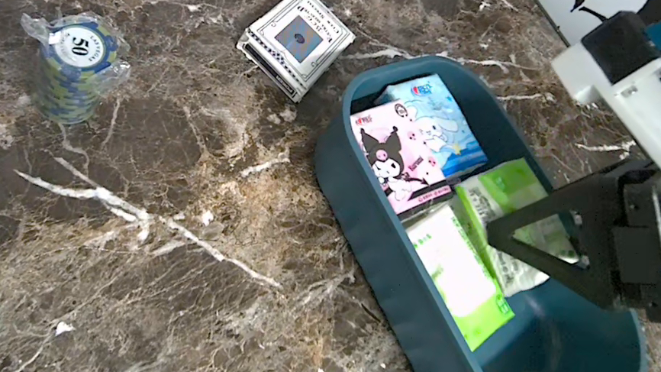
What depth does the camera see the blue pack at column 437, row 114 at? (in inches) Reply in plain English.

The depth of the blue pack at column 437, row 114 is 15.0 in.

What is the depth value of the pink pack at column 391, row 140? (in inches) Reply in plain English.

The estimated depth of the pink pack at column 391, row 140 from the camera is 13.6 in.

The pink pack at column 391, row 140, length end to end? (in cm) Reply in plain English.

Judging from the image, the pink pack at column 391, row 140 is about 6.7 cm long.

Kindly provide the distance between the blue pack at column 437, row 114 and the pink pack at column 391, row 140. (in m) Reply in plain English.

Measured in 3D, the distance from the blue pack at column 437, row 114 to the pink pack at column 391, row 140 is 0.058 m.

